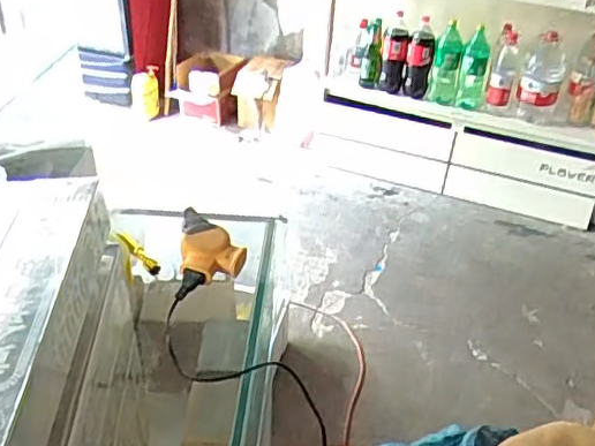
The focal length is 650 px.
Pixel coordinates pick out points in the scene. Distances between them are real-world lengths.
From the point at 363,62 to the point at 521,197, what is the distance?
0.81m

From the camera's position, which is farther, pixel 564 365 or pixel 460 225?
pixel 460 225

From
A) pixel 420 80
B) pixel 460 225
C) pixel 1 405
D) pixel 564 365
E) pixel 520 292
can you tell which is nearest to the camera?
pixel 1 405

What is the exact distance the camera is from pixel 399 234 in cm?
228.1

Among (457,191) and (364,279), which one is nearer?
(364,279)

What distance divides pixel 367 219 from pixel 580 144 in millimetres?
937

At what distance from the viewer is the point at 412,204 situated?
2458 millimetres

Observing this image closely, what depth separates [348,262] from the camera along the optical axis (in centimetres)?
209.0

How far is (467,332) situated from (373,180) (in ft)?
2.52

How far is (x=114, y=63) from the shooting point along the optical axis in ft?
8.37

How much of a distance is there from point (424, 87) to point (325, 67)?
417 millimetres

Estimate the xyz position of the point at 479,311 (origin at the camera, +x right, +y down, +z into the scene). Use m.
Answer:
(0.568, 0.278, 2.027)

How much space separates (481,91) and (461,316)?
109.7 cm

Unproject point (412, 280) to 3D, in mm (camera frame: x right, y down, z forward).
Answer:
(369, 186, 2091)

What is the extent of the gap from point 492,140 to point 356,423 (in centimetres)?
129.7

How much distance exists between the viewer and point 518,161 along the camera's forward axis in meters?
2.47

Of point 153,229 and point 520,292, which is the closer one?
point 153,229

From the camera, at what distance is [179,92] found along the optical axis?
263.9 cm

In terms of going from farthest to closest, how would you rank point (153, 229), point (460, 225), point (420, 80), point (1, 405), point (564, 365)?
point (420, 80) > point (460, 225) > point (564, 365) > point (153, 229) > point (1, 405)

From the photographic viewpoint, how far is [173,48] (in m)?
2.64

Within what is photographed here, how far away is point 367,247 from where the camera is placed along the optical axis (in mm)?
2176

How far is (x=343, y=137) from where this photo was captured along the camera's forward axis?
101.21 inches

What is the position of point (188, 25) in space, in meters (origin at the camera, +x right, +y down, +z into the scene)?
(-0.450, -0.814, 2.715)
